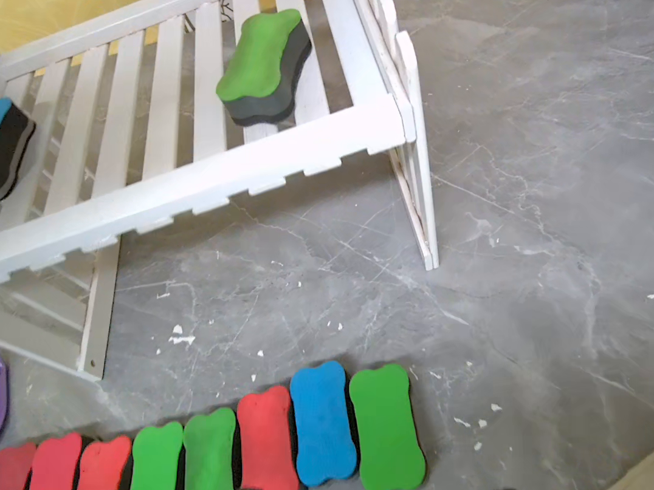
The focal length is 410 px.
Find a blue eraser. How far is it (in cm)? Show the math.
Pixel: (326, 450)
Edge pixels: (296, 427), (349, 420)
Size in pixels = sqrt((349 - 296)^2 + (427 - 420)^2) = 53 px
True size ≈ 3.5 cm
Depth = focal length * true size / size in pixels = 410 * 3.5 / 53 = 27.1 cm
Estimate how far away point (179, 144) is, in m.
0.265
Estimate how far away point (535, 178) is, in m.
0.341
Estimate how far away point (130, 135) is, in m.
0.254
